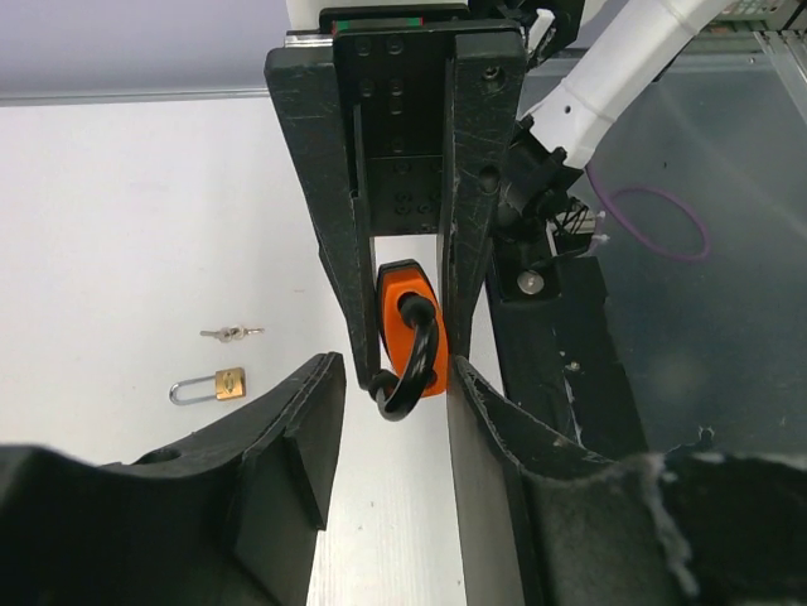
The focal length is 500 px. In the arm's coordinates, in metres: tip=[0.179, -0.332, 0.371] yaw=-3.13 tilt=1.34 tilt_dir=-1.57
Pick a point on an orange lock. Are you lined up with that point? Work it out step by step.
Orange lock: pixel (401, 278)
Spot straight below the gripper: (393, 390)
Error right in the picture ≈ 0.001 m
Error up in the picture ≈ 0.034 m
Picture right, in the arm's axes = (cos(yaw), sin(yaw)) = (cos(-3.13), sin(-3.13)) = (-1.000, -0.012)
Picture up, in the arm's axes = (-sin(yaw), cos(yaw)) = (0.012, -1.000)
Move = error right × picture right + error up × picture up = 0.001 × (-1.000, -0.012) + 0.034 × (0.012, -1.000) = (-0.001, -0.034) m
New position = tip + move = (0.179, -0.332) + (-0.001, -0.034) = (0.178, -0.366) m
Length of the move = √((-0.001)² + (-0.034)²) = 0.034 m
Lined up (within 0.02 m)? 0.034 ≥ 0.02, so no
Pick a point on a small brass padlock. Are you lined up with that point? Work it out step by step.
Small brass padlock: pixel (231, 381)
Spot straight below the gripper: (393, 390)
Error right in the picture ≈ -0.165 m
Error up in the picture ≈ 0.096 m
Picture right, in the arm's axes = (cos(yaw), sin(yaw)) = (cos(-3.13), sin(-3.13)) = (-1.000, -0.012)
Picture up, in the arm's axes = (-sin(yaw), cos(yaw)) = (0.012, -1.000)
Move = error right × picture right + error up × picture up = -0.165 × (-1.000, -0.012) + 0.096 × (0.012, -1.000) = (0.166, -0.094) m
New position = tip + move = (0.179, -0.332) + (0.166, -0.094) = (0.345, -0.426) m
Length of the move = √(0.166² + (-0.094)²) = 0.191 m
Lined up (within 0.02 m)? 0.191 ≥ 0.02, so no
